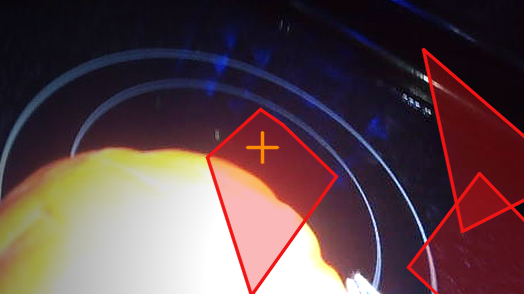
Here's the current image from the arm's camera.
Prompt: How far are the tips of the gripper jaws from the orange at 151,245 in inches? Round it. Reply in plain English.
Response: The distance separating the orange at 151,245 from the fingertips is 1 inch.

